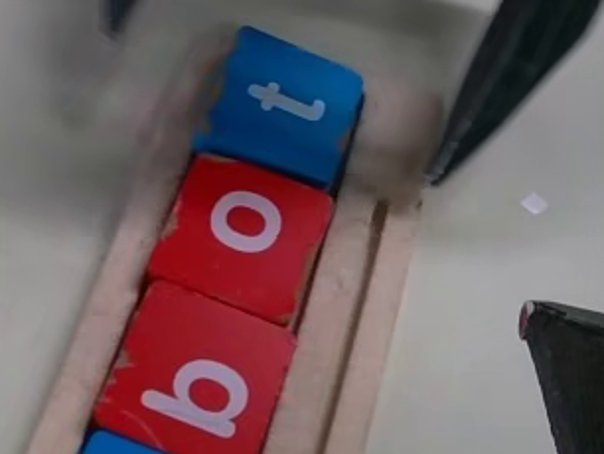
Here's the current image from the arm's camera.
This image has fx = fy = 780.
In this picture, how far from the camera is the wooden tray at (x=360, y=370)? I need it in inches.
around 6.4 inches

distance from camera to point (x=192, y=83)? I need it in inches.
around 7.4 inches

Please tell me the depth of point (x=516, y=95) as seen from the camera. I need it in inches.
around 6.2 inches

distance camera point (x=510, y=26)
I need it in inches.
around 6.2 inches

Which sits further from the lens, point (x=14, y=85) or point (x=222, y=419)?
point (x=14, y=85)

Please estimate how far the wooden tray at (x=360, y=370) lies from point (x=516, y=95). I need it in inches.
around 2.4 inches

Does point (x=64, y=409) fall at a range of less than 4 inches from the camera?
no

